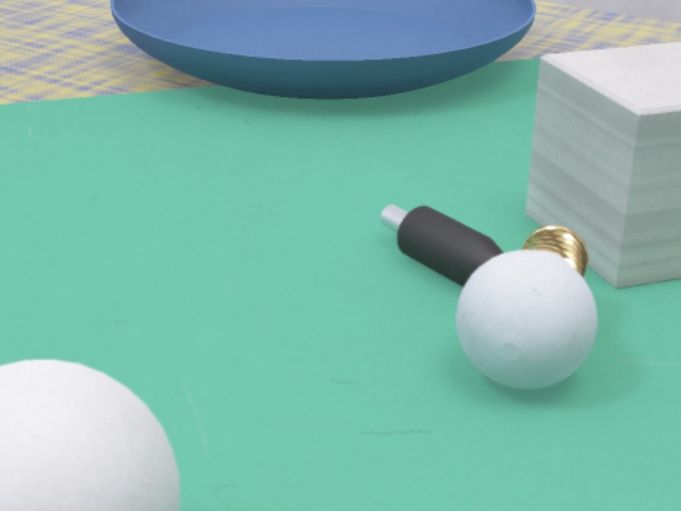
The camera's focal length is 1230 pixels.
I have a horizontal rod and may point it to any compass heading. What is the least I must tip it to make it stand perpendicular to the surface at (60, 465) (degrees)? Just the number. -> 48
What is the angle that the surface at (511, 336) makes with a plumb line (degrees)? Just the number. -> 14
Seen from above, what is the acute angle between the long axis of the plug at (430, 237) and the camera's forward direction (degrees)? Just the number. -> 38
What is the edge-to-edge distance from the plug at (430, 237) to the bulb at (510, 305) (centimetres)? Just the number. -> 0.5
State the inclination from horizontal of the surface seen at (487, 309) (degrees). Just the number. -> 62
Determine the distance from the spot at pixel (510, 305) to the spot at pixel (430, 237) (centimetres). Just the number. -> 5.4
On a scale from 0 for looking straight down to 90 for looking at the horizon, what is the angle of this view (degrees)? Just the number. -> 64
